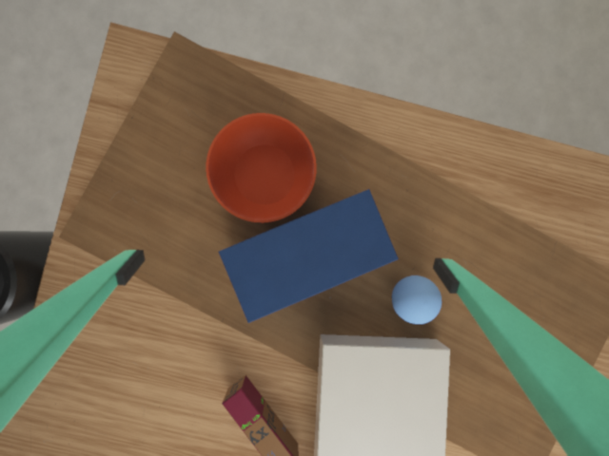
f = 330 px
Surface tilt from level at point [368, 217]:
0°
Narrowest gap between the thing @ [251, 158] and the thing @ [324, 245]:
0.5 cm
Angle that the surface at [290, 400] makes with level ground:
0°
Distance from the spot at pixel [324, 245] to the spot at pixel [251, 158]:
11.3 cm
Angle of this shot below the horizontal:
88°
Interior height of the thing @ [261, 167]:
3.4 cm
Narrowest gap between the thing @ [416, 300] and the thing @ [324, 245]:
2.6 cm
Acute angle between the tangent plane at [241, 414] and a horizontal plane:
0°
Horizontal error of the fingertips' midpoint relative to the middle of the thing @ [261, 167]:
6.8 cm
